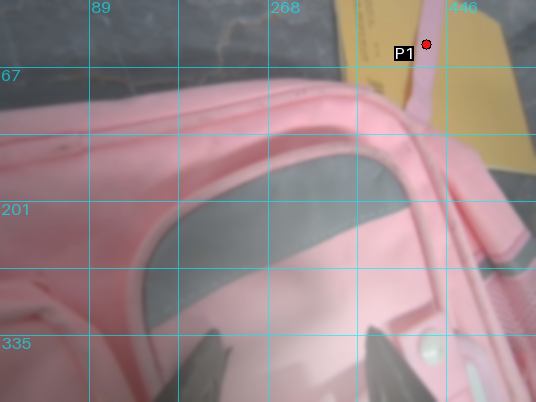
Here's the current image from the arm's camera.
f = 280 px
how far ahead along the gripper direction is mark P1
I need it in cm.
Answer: 22.2 cm
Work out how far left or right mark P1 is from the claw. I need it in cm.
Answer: 12.5 cm to the right
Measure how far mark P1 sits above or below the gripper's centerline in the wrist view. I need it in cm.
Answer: 7.8 cm up
